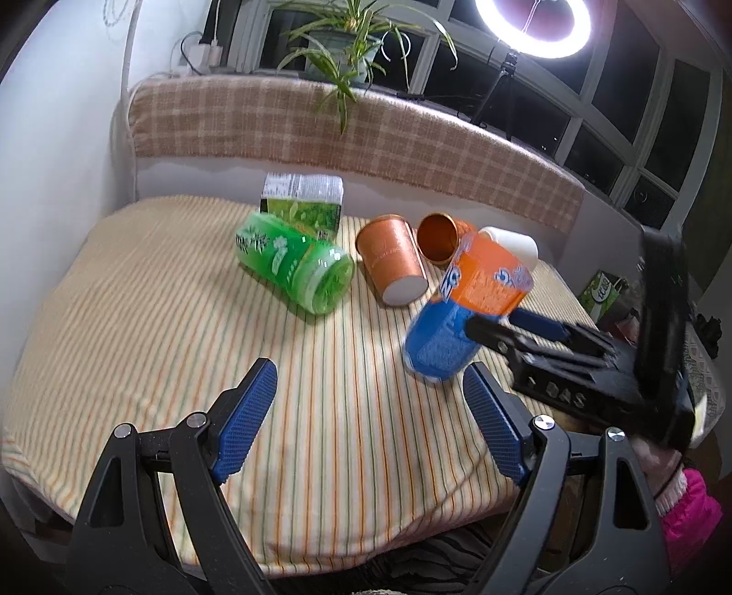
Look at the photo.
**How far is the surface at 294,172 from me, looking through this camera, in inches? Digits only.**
16.4

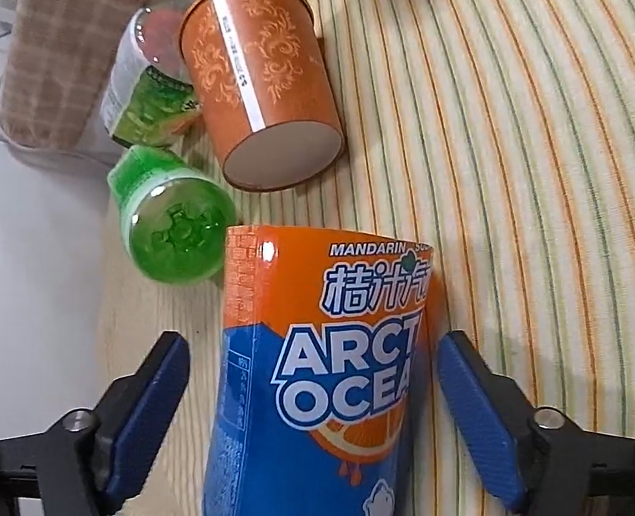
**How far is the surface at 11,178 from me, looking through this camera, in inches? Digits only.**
18.5

